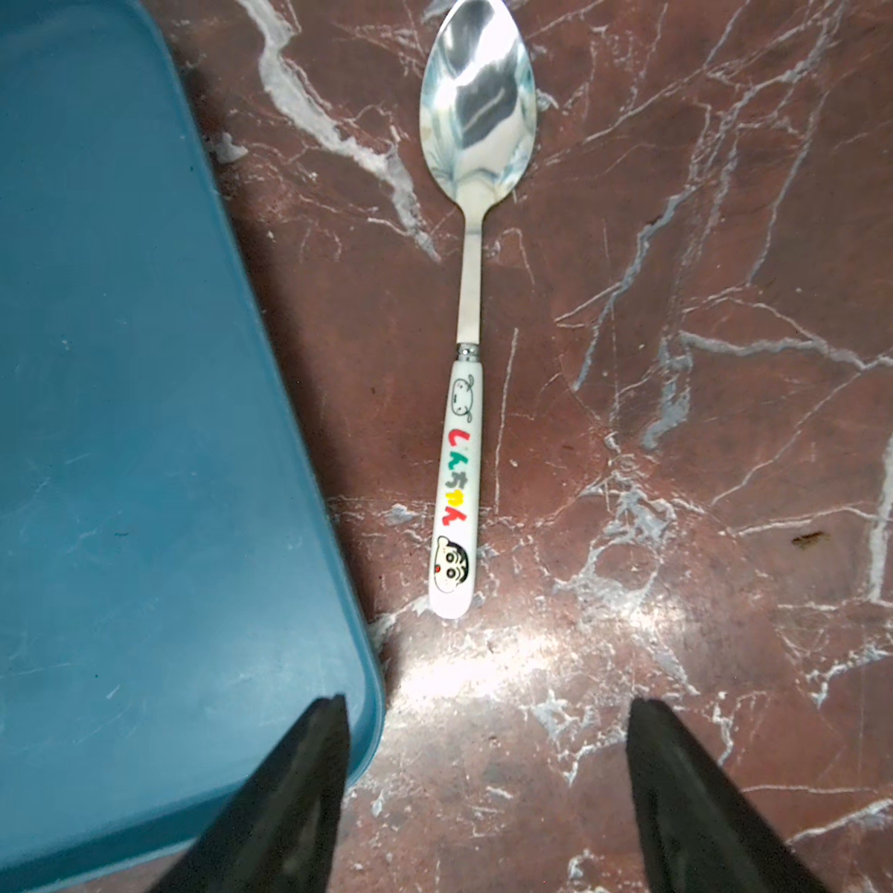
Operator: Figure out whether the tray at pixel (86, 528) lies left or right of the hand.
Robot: left
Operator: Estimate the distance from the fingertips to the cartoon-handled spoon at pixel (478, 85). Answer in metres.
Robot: approx. 0.158 m
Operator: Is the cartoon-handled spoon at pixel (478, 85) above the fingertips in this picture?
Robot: yes
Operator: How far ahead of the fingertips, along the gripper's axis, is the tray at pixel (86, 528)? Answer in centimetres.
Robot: approx. 8.2 cm
